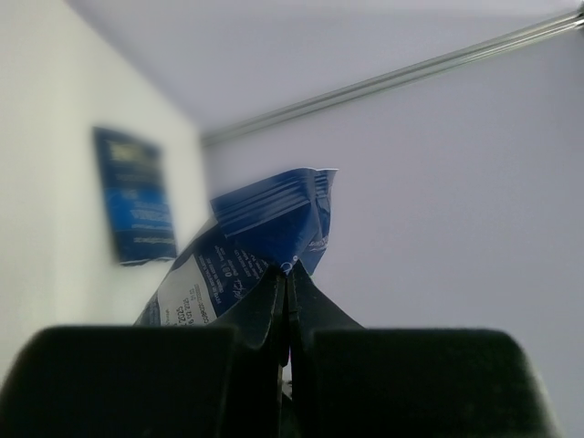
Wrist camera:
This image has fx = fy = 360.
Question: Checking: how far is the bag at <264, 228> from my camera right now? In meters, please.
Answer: ~0.135 m

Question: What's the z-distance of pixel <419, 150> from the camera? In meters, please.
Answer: ~0.831 m

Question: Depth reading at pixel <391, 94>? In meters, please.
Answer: ~0.885 m

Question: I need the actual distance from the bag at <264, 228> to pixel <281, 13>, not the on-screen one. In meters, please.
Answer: ~0.644 m

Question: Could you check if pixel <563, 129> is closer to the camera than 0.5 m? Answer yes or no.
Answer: no

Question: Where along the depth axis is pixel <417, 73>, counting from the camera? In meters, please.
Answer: ~0.864 m

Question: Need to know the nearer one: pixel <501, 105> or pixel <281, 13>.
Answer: pixel <281, 13>

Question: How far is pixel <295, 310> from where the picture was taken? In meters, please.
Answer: ~0.091 m

